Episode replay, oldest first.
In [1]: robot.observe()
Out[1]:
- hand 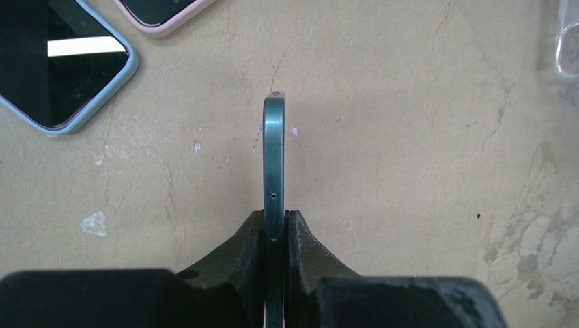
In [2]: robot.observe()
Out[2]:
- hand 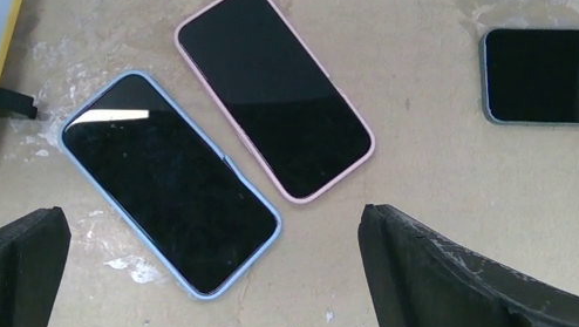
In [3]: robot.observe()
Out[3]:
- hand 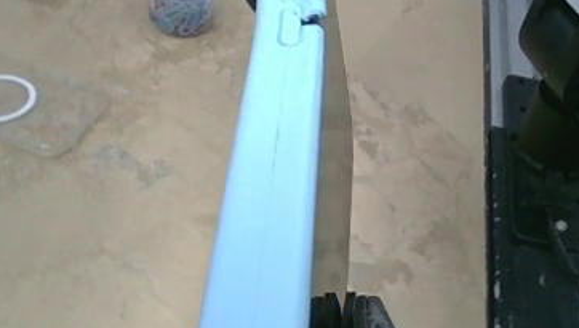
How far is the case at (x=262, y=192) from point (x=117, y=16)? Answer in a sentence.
They're about 0.586 metres apart.
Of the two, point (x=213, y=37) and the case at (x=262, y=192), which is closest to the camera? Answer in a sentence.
The case at (x=262, y=192) sits closer.
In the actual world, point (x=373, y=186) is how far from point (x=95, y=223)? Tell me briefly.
Straight line: 0.199 metres.
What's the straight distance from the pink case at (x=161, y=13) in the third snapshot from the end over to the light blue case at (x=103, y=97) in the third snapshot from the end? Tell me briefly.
0.063 metres or so.
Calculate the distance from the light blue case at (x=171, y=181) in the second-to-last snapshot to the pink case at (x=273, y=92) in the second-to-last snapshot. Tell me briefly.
Roughly 0.091 metres in a straight line.
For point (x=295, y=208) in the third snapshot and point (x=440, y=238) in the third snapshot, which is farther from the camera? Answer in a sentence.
That's point (x=440, y=238) in the third snapshot.
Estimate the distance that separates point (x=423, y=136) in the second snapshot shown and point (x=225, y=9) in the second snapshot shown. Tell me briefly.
Roughly 0.166 metres.
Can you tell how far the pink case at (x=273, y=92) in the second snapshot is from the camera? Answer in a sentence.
The depth is 0.341 metres.
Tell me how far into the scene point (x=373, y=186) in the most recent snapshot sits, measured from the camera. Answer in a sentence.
The camera is 0.515 metres from point (x=373, y=186) in the most recent snapshot.
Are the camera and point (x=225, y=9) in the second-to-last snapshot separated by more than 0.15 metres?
Yep
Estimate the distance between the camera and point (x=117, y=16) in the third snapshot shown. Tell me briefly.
0.632 metres from the camera.
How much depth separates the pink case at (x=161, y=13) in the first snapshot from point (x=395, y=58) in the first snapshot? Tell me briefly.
About 0.051 metres.
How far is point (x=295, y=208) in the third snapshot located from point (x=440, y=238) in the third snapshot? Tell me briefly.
Around 0.425 metres.
